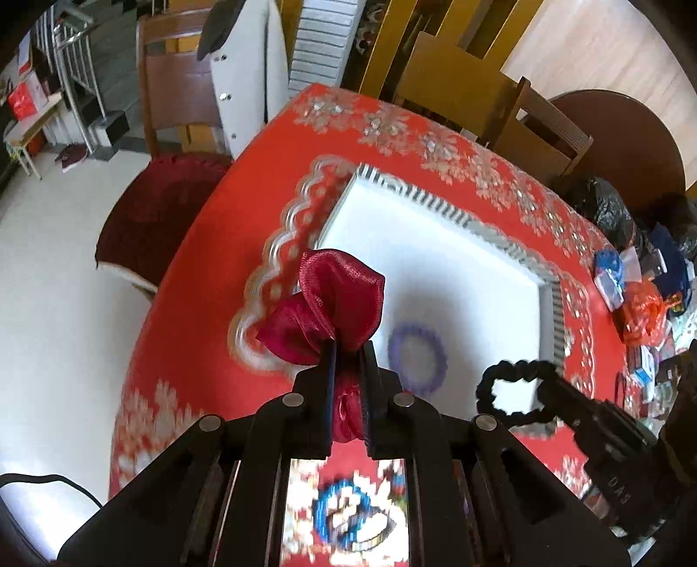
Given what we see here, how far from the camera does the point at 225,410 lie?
18.8 cm

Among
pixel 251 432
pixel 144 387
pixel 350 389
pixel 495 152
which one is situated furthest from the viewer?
pixel 495 152

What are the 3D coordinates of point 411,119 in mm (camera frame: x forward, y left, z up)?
(431, -127, 315)

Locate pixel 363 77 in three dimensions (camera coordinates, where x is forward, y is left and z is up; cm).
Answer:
(75.3, -6.6, 74.3)

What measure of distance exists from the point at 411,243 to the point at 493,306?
0.417 feet

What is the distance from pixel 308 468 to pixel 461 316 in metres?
0.216

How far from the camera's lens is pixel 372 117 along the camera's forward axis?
0.401 metres

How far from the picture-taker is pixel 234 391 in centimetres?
19.7

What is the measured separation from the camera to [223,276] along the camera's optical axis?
234 millimetres

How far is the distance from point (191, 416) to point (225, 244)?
6.54 inches

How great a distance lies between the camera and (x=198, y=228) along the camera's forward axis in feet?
0.811

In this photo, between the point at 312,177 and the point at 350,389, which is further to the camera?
the point at 312,177

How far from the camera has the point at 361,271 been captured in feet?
0.421

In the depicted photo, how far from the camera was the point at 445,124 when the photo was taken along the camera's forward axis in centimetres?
81.4

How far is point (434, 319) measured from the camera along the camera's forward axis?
0.263 m

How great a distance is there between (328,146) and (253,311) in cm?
25.0

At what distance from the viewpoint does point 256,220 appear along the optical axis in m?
0.265

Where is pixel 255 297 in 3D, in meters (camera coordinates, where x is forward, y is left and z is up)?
(0.234, 0.081, -0.011)

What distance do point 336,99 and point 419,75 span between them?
0.498 meters

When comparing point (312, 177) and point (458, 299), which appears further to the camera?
point (312, 177)

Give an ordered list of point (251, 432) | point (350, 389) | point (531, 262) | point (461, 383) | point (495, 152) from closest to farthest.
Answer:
1. point (251, 432)
2. point (350, 389)
3. point (461, 383)
4. point (531, 262)
5. point (495, 152)

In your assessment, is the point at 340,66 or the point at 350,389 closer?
the point at 350,389

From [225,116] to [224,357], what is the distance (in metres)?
0.686
